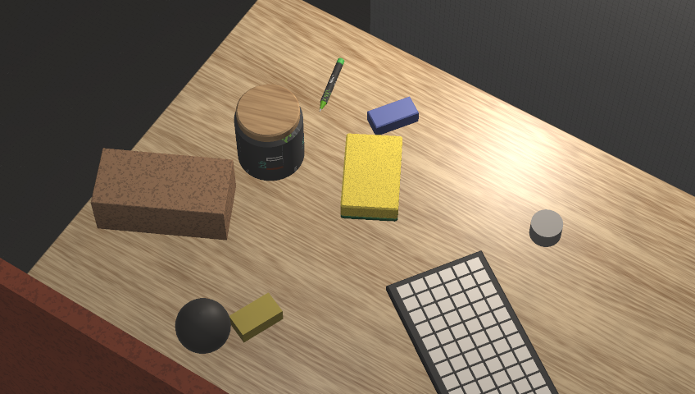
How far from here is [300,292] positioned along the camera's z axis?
1.979 metres

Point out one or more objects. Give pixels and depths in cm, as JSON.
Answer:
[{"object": "block", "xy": [256, 317], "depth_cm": 193.8}, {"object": "pen", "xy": [331, 83], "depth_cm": 213.5}]

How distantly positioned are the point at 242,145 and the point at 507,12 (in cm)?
63.8

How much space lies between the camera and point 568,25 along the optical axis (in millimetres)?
2418

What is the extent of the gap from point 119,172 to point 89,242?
9.8cm

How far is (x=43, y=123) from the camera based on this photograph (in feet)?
10.490

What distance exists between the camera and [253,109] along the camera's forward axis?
1998mm

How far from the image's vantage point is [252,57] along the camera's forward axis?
2.169 m

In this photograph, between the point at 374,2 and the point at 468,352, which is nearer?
the point at 468,352

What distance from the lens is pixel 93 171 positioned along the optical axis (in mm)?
3138

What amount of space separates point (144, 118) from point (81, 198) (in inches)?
8.54

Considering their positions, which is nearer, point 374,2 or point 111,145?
point 374,2

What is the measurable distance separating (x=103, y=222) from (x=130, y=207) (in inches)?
2.34

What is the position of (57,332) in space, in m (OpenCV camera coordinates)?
(-0.252, 0.117, 1.392)

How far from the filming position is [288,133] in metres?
1.988

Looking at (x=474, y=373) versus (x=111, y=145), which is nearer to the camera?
(x=474, y=373)

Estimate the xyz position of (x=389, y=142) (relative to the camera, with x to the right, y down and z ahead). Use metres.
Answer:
(0.054, -0.070, 2.060)

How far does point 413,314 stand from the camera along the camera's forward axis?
6.375ft
